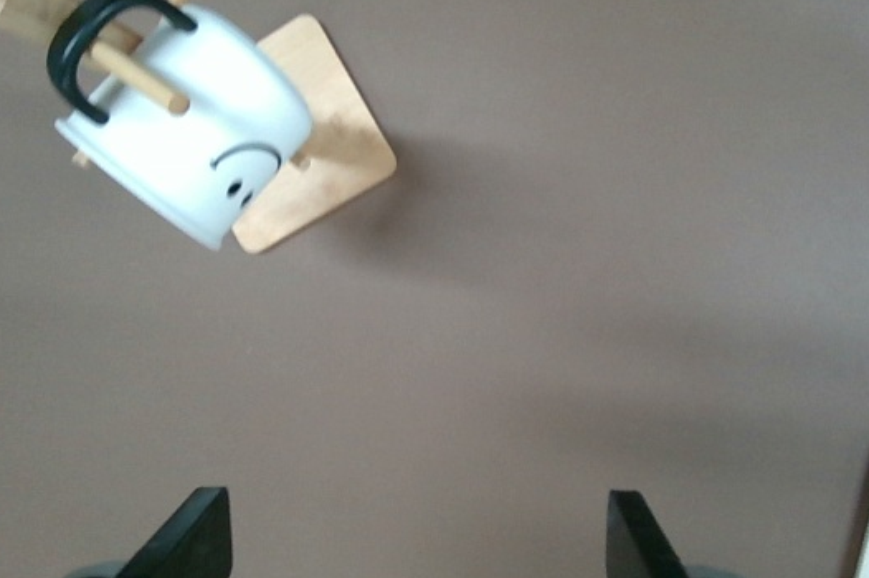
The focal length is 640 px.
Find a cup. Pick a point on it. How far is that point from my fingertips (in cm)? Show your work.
Where the fingertips would meet: pixel (419, 525), depth ≈ 16.4 cm
Cup: pixel (199, 164), depth ≈ 28.8 cm
Forward = object depth − fingertip depth = 28.8 − 16.4 = 12.4 cm
Right of the fingertips ≈ -10.7 cm
Down from the fingertips ≈ -11.6 cm
Straight-line distance = √(forward² + right² + down²) = √(12.4² + (-10.7)² + (-11.6)²) = 20.1 cm
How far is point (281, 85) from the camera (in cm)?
30.2
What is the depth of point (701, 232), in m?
0.556
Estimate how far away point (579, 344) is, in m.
0.568
